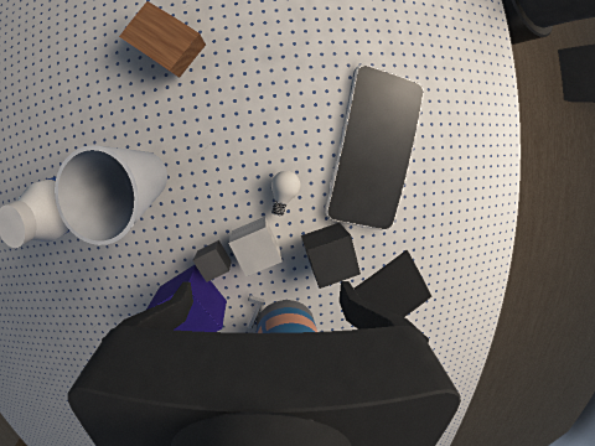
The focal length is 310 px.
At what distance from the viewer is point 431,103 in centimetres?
27.2

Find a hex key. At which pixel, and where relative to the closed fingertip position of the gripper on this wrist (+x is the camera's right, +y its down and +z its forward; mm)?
[255,310], offset (-25, 52, 143)

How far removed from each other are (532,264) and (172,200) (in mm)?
1986

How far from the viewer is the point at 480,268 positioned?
0.336 m

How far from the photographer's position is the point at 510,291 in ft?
4.912

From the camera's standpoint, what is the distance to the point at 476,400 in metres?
1.786

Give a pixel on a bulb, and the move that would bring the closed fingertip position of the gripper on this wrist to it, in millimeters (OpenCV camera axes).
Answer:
[284, 191], offset (6, -64, 94)

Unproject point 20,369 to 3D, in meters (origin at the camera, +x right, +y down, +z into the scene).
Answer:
(-0.438, 0.240, 0.302)

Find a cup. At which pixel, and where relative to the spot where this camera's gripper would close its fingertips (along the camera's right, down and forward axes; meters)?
[107, 191], offset (-0.144, -0.065, 0.063)

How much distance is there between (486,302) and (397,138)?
0.265 m

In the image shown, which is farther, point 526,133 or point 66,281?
point 526,133

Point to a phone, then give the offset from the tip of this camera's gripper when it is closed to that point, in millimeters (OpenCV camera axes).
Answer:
(374,149), offset (89, -105, 110)

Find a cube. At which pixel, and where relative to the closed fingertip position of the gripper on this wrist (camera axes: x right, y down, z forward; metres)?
(331, 254), offset (0.046, -0.011, 0.099)

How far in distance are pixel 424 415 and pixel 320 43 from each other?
27.9 centimetres

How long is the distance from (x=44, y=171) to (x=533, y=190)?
1.918 meters

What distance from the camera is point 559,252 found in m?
1.494

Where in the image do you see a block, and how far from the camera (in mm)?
(254,247), 254 mm

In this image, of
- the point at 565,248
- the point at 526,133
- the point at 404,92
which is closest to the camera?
the point at 404,92

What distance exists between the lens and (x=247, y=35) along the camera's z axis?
23.4cm

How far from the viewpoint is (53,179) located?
181 mm

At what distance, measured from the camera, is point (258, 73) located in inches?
9.69

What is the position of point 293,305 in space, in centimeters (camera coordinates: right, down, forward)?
(-0.4, 8.4, 30.2)
